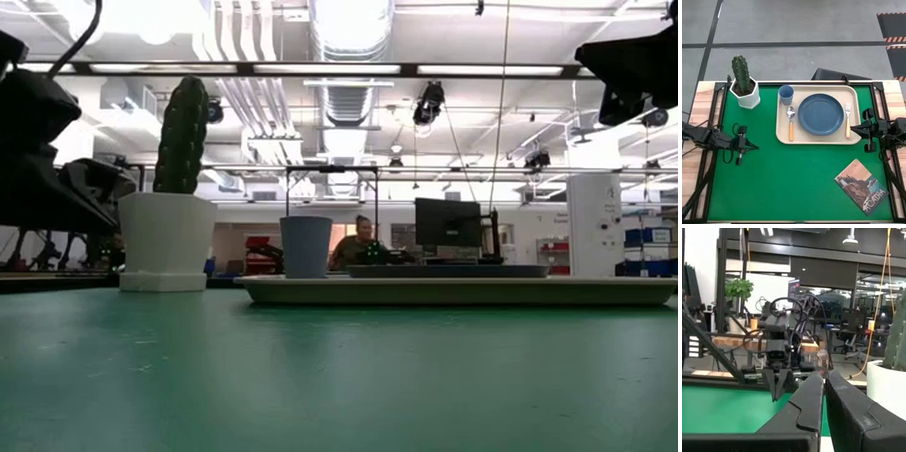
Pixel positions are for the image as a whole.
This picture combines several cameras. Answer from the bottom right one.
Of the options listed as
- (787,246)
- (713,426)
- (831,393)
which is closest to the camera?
(831,393)

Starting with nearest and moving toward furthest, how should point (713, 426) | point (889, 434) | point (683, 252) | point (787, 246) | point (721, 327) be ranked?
point (889, 434)
point (713, 426)
point (683, 252)
point (721, 327)
point (787, 246)

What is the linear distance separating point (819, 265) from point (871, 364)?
3.930m

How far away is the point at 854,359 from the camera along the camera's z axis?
4.157 meters

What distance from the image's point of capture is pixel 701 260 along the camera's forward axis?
366.1 cm

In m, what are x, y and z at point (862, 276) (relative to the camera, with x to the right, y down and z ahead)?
(1.240, -1.142, 4.292)

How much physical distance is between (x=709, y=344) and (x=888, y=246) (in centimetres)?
419.3

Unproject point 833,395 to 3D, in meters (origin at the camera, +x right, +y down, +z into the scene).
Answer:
(0.014, 0.020, 0.083)

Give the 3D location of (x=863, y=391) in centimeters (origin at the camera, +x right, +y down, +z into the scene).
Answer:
(23.1, 16.9, 77.7)

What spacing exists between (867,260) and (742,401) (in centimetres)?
417.3

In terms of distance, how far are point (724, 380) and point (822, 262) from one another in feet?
12.677

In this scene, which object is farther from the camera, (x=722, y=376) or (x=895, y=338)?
(x=722, y=376)

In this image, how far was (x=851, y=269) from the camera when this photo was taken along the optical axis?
4274 millimetres

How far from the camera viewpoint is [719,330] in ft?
6.150

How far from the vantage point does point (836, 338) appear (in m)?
4.180

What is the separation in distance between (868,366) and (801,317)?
0.795 feet

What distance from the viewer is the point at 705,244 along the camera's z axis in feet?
11.964

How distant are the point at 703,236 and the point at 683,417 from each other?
3.692 metres

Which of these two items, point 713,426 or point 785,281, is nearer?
point 713,426

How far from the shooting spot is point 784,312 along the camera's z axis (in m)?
0.639

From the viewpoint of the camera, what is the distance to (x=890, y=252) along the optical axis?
421.3 cm

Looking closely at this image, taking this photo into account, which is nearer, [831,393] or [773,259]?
[831,393]

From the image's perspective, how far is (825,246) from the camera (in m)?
4.196
